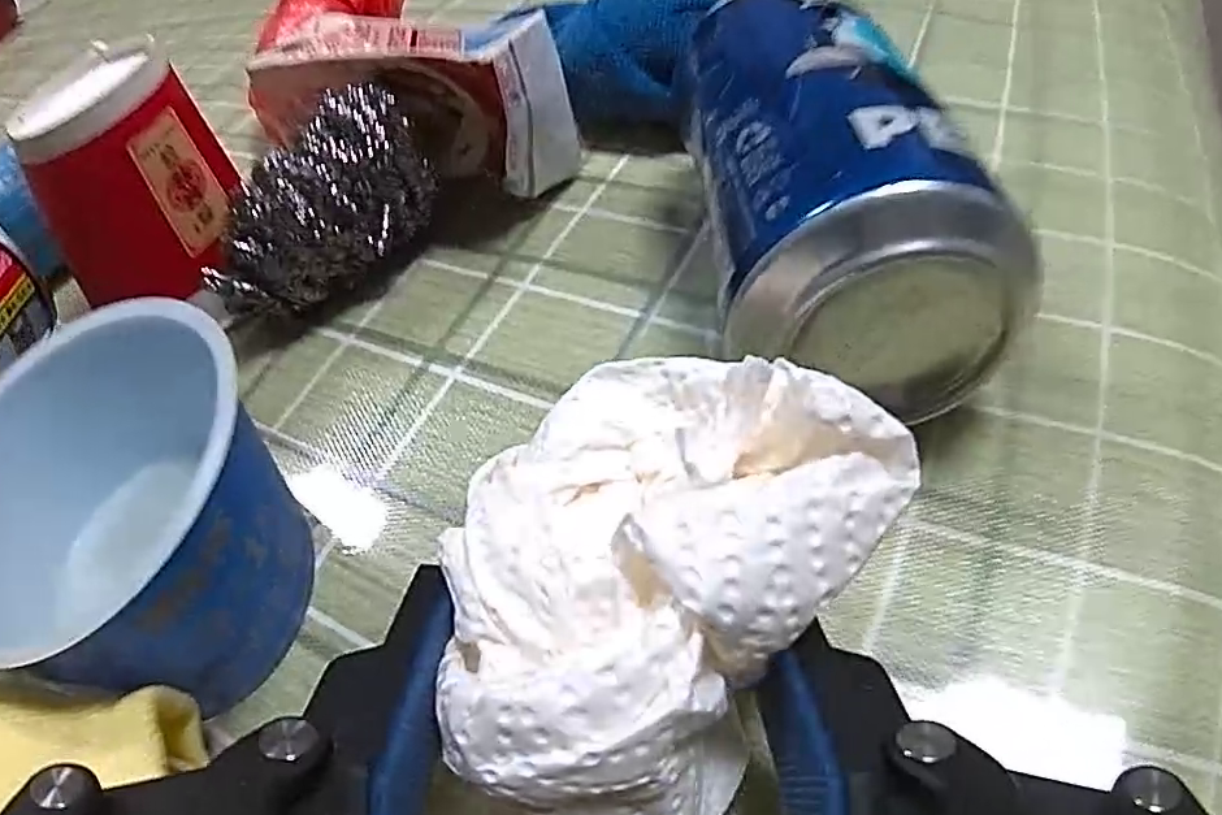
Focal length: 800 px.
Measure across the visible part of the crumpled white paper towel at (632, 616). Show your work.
True size ≈ 4.4 cm
Edge pixels: (463, 516), (750, 686)
Apparent size = √((750 − 463)² + (686 − 516)²) = 334 px
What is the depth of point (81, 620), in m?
0.10
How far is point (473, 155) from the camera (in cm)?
21.4
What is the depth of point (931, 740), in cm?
7.1
